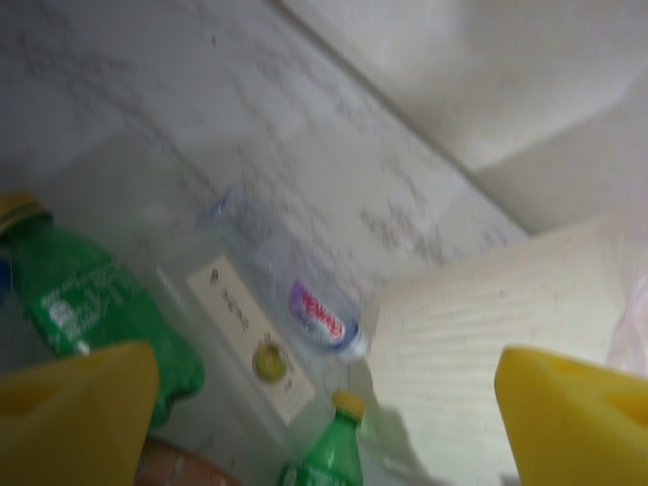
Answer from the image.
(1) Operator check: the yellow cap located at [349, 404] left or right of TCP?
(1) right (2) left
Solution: (1) right
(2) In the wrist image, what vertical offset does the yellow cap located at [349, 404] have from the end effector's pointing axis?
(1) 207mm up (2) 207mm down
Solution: (2) 207mm down
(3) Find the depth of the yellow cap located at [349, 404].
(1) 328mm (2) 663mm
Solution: (1) 328mm
